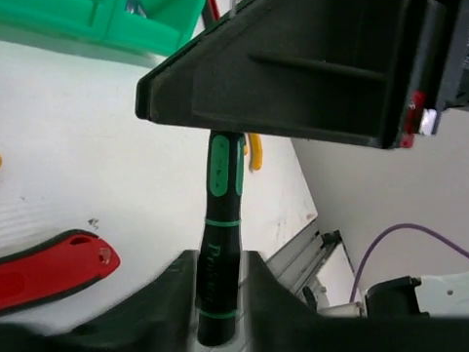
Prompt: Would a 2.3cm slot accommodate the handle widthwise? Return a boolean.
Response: True

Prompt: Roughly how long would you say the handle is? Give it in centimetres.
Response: 7.4

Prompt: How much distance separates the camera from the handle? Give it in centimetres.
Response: 12.8

